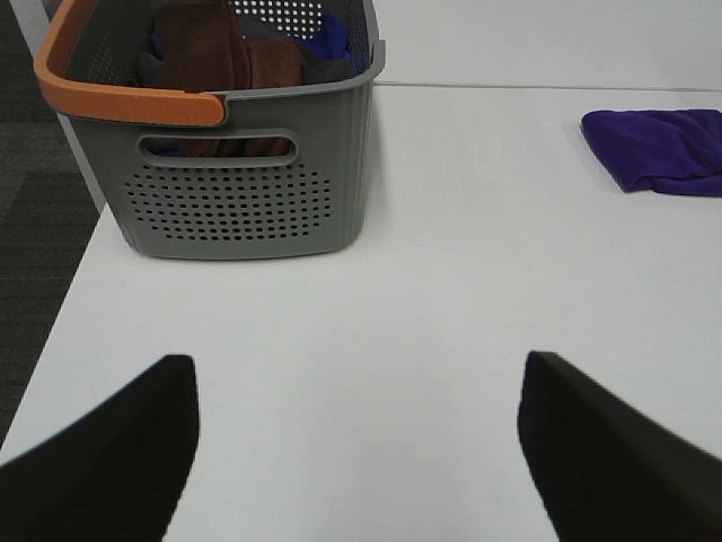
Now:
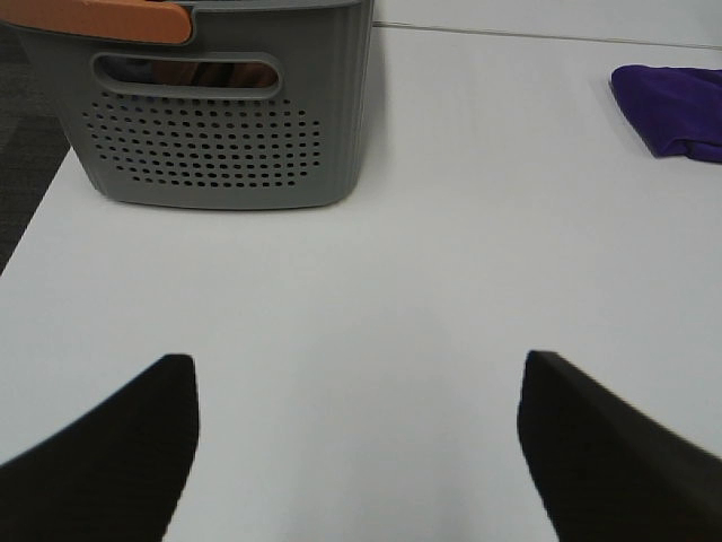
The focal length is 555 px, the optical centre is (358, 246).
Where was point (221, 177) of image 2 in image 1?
[244, 232]
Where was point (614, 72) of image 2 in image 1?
[583, 117]
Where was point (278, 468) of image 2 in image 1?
[311, 485]
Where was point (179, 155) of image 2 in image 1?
[208, 214]
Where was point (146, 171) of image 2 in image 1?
[178, 229]
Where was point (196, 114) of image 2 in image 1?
[224, 180]
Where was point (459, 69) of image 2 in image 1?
[445, 121]
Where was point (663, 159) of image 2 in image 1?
[632, 194]
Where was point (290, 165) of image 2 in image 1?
[304, 218]
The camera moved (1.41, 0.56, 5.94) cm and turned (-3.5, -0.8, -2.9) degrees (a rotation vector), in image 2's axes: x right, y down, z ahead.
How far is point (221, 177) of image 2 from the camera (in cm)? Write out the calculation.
Same point in image 1: (244, 232)
Lens distortion: small
Corrected for the turn = (244, 232) rotated by (3.5, 0.8, 2.9) degrees = (253, 193)
Shift in x = 253 − 221 = 32 px
Pixels from centre = 253 − 358 = -105 px
Depth = (focal length × move right − pixels from centre × move ahead) / shift = (555 × 1.41 − (-105) × 5.94) / 32 = (782.55 − (-623.7)) / 32 = 1406.25 / 32 = 43.9 cm
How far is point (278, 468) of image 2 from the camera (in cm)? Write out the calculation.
Same point in image 1: (311, 485)
Lens distortion: small
Corrected for the turn = (311, 485) rotated by (3.5, 0.8, 2.9) degrees = (309, 443)
Shift in x = 309 − 278 = 31 px
Pixels from centre = 309 − 358 = -49 px
Depth = (focal length × move right − pixels from centre × move ahead) / shift = (555 × 1.41 − (-49) × 5.94) / 31 = (782.55 − (-291.06)) / 31 = 1073.61 / 31 = 34.6 cm
